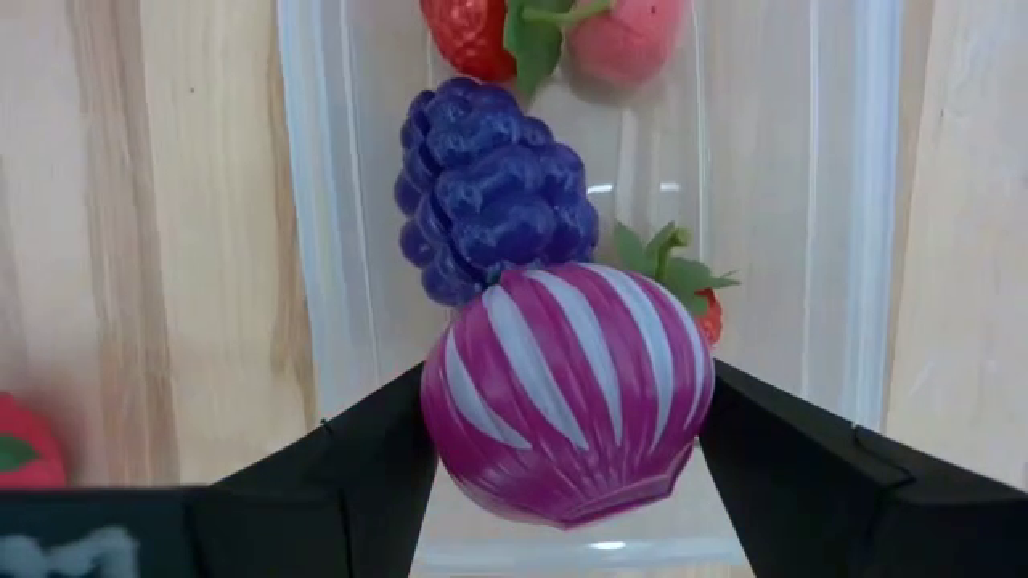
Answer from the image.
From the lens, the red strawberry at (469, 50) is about 129mm away.
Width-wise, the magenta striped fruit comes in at 43mm.
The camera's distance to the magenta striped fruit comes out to 72mm.
